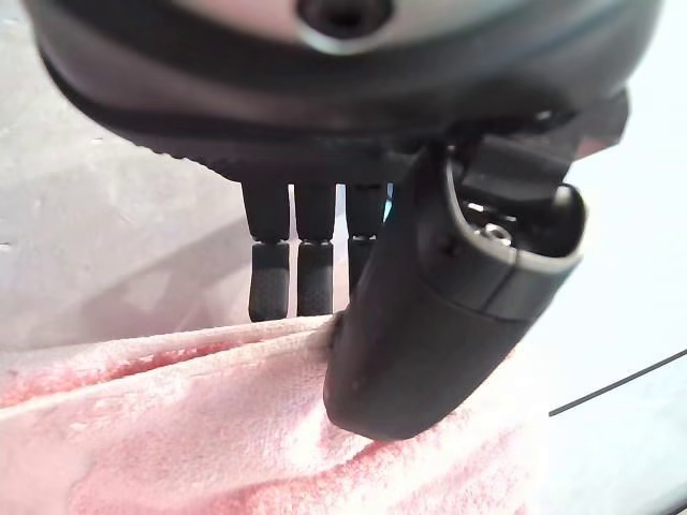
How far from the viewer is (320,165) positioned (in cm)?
6.4

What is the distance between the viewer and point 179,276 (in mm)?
181

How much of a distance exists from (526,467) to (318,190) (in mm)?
163

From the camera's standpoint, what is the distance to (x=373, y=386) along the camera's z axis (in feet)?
0.251

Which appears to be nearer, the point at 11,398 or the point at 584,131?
the point at 584,131

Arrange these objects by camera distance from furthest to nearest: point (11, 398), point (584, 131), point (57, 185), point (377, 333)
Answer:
point (57, 185)
point (11, 398)
point (377, 333)
point (584, 131)

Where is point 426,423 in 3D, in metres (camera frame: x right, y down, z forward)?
(0.019, 0.037, 0.076)

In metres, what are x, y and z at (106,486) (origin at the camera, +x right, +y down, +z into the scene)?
(-0.096, 0.089, 0.129)

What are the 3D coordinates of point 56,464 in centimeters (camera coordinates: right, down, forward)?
(-11.4, 7.8, 12.6)

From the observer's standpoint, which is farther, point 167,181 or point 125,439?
point 167,181

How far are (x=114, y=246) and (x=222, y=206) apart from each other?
0.059 m

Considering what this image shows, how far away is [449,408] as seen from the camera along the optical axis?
0.237ft

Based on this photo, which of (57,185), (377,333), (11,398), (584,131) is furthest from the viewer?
(57,185)

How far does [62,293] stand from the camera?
168 mm

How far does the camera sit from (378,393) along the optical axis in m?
0.076

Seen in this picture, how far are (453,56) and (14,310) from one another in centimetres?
22.6

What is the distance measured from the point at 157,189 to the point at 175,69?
0.467ft

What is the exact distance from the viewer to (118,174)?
6.35 inches

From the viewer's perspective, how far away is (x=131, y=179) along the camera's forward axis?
0.163 meters

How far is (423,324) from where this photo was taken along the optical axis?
58 mm

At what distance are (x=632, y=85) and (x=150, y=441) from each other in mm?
352

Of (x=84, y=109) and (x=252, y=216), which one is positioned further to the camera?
(x=252, y=216)

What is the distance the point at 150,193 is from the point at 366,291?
15.1 cm
